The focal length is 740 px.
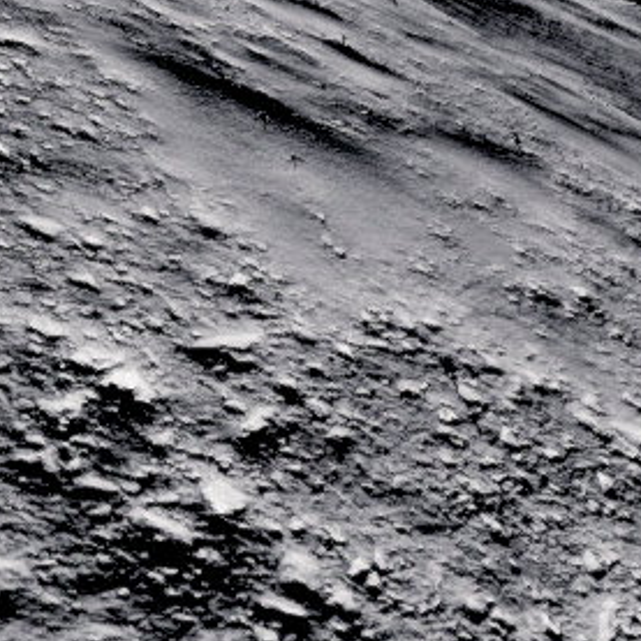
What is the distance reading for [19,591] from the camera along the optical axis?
44.0 inches

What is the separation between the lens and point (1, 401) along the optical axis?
4.40ft

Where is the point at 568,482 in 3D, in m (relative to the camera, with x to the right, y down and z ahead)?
(0.61, 0.38, 1.94)

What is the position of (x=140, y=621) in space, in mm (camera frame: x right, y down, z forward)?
(-265, 423, 1169)

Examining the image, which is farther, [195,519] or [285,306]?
[285,306]

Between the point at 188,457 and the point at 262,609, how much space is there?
1.00 ft

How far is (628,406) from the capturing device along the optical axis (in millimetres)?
2407

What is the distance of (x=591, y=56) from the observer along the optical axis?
60.7 metres

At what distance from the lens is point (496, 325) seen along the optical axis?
8.03ft

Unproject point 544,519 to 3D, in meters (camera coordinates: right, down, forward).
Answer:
(0.50, 0.43, 1.78)

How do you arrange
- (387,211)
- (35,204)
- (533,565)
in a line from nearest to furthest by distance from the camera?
(533,565) < (35,204) < (387,211)

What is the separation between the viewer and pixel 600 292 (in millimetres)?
3114

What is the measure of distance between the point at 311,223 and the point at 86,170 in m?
0.75

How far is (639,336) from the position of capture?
2909mm

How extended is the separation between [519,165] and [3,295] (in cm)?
341

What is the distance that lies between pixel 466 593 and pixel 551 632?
180 millimetres

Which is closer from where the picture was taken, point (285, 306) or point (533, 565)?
point (533, 565)

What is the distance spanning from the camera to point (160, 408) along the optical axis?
1504 millimetres

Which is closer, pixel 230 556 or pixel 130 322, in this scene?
pixel 230 556

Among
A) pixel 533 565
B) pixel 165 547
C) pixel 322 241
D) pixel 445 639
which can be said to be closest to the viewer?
pixel 165 547

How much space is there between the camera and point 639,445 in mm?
2242

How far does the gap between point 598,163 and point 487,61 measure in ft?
7.57

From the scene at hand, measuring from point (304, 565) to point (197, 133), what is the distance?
1702 millimetres
